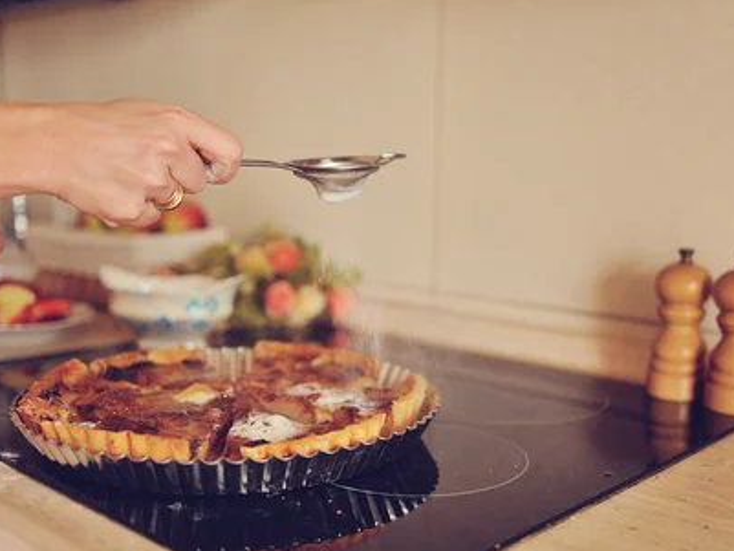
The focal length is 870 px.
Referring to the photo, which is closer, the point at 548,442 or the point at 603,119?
the point at 548,442

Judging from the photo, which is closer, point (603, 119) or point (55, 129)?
point (55, 129)

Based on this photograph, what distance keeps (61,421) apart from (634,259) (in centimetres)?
68

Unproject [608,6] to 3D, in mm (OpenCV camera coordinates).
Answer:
(291, -324, 1047)

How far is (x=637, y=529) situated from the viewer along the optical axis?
1.96 feet

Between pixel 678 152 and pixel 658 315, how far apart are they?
0.19m

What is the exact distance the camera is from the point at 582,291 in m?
1.11

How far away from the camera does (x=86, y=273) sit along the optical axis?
5.17 ft

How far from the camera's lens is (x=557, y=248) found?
1.13m

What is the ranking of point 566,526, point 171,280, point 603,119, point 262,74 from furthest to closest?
1. point 262,74
2. point 171,280
3. point 603,119
4. point 566,526

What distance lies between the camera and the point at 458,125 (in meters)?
1.23

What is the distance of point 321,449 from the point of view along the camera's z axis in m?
0.66

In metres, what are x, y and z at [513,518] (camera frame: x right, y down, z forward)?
(0.10, 0.17, 0.61)

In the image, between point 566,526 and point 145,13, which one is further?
point 145,13

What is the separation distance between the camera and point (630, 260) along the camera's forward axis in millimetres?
1055

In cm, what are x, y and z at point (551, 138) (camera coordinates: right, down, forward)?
(24, -18, 112)

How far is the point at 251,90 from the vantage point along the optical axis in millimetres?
1554

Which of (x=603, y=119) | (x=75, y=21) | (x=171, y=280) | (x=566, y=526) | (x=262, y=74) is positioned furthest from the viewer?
(x=75, y=21)

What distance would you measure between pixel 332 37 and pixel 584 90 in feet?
1.58

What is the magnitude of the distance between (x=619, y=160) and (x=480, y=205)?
23 centimetres

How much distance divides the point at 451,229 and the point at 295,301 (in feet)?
0.82

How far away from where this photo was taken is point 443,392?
1010 millimetres

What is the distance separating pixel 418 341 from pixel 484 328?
0.11 meters
